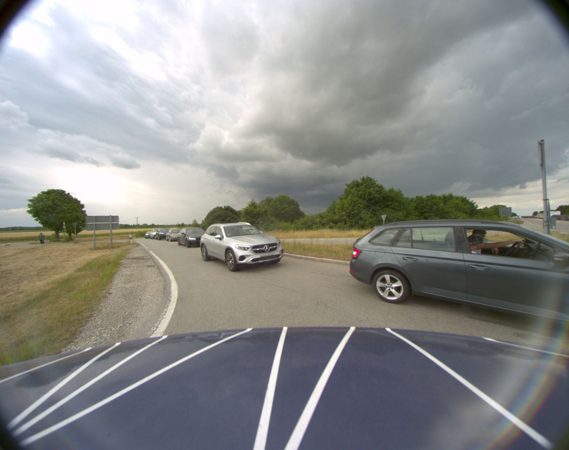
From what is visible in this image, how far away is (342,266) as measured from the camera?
22.3 ft

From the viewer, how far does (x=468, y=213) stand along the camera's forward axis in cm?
4246

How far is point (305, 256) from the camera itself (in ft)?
28.1

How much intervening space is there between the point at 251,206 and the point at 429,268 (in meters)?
35.1

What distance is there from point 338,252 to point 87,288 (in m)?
8.67

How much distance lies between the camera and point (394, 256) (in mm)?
3527

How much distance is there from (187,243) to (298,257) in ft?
31.8

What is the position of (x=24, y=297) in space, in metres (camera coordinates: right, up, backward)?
(-7.10, -1.91, -5.44)

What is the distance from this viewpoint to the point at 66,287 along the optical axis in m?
6.18

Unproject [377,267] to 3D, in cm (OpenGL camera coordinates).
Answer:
(168, -74, -366)

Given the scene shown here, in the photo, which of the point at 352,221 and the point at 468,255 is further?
the point at 352,221

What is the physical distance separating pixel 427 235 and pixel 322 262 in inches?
175

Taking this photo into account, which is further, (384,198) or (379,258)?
(384,198)

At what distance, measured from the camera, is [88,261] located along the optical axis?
37.1 feet

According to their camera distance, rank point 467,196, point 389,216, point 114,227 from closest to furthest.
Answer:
point 114,227
point 389,216
point 467,196

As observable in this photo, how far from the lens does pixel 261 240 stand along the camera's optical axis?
23.2 feet

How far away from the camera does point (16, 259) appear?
12.9 metres

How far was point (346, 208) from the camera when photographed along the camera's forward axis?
33.4 metres

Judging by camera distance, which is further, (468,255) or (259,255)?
(259,255)

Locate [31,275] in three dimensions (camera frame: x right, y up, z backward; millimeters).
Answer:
(-10217, -1941, -8031)

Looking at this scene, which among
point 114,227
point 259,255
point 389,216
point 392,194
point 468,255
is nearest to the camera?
point 468,255

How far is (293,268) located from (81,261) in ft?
42.7

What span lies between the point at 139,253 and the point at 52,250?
11.4 meters
